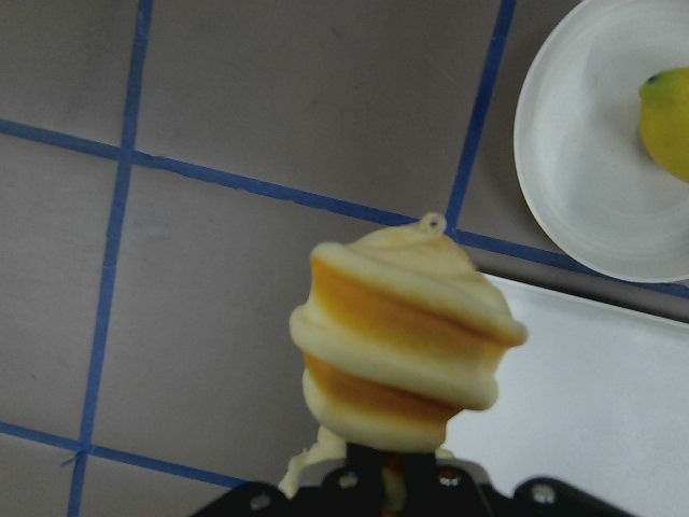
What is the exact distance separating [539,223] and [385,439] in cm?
24.3

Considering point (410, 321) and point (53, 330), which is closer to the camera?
point (410, 321)

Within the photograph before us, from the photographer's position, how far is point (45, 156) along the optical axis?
358 mm

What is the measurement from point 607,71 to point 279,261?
0.846 ft

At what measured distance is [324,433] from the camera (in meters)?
0.139

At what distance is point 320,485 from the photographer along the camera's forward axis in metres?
0.114

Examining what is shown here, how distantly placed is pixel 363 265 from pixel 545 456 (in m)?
0.333

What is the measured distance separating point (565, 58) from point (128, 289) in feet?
1.137

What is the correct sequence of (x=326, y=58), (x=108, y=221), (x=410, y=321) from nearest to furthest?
(x=410, y=321)
(x=326, y=58)
(x=108, y=221)

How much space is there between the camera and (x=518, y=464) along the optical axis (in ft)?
1.274

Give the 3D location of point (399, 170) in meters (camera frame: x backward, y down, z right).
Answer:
(-0.352, -0.063, 0.038)

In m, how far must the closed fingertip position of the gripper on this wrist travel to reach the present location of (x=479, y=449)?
0.259

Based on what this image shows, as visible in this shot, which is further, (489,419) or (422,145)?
(489,419)

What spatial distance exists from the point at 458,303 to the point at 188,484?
363 millimetres

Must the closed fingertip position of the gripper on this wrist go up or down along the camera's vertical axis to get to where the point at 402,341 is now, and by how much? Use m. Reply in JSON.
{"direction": "up", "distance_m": 0.037}

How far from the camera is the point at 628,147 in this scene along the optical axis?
33.8 centimetres

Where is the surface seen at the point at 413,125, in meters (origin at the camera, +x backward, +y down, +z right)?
(-0.345, -0.093, 0.047)

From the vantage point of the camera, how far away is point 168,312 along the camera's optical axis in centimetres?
37.9

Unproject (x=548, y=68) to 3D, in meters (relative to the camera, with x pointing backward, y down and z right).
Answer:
(-0.321, -0.124, 0.130)

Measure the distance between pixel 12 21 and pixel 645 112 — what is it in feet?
1.381

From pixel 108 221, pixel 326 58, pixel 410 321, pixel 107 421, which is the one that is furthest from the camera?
pixel 107 421

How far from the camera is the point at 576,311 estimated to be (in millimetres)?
364

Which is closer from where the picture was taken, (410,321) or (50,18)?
(410,321)

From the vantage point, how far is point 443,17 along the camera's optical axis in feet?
1.085

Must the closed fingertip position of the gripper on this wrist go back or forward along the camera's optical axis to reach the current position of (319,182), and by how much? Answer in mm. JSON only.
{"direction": "forward", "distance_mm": 195}

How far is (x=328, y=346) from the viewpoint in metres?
0.129

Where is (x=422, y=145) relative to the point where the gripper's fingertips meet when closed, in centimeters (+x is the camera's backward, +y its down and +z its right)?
(-18.7, -13.7, 4.1)
